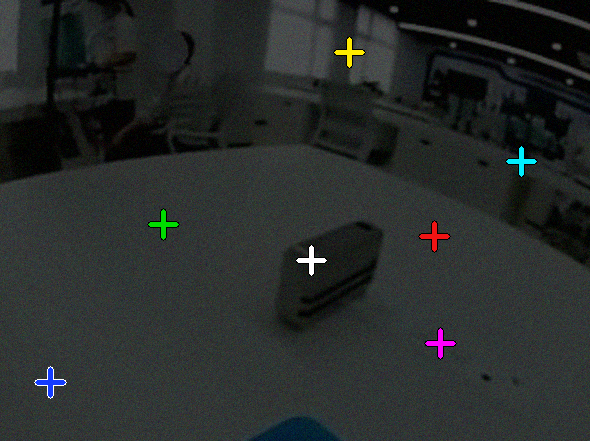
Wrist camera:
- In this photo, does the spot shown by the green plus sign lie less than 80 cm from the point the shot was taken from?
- Yes
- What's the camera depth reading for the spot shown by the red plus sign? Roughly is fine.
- 62 cm.
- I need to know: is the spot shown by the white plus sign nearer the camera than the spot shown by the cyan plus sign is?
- Yes
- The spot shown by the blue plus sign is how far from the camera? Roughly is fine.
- It's about 22 cm away.
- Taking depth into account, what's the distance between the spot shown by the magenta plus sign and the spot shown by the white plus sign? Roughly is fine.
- They're about 15 cm apart.
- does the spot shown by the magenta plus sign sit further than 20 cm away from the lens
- Yes
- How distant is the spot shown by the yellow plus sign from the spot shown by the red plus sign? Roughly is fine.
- About 631 cm, straight-line.
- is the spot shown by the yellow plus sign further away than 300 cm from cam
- Yes
